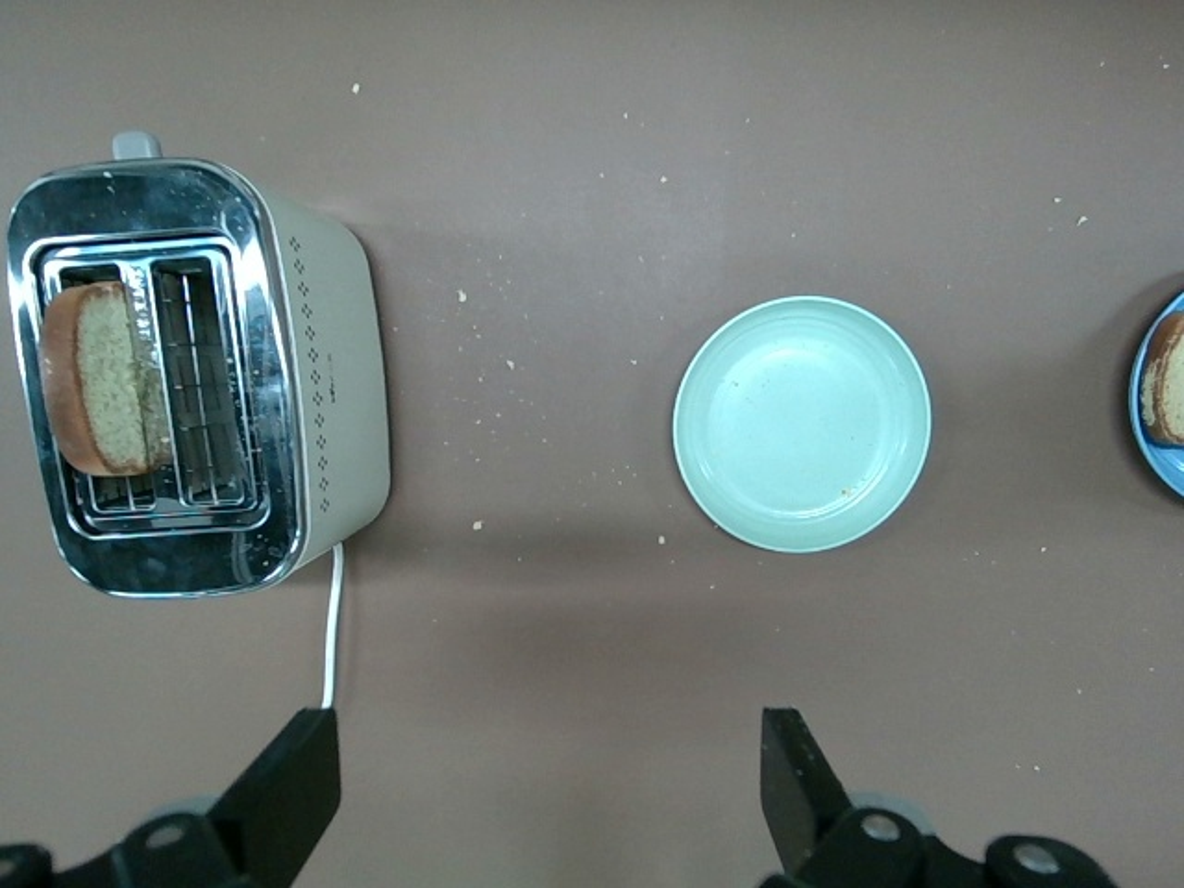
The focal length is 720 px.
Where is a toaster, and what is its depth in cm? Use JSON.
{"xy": [252, 313], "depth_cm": 39.1}
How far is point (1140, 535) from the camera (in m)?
0.579
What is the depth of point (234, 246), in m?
0.388
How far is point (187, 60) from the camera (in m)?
0.548
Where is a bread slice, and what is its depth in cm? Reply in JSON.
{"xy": [100, 378], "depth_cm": 36.5}
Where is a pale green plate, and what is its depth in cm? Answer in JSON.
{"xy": [803, 398], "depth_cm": 56.5}
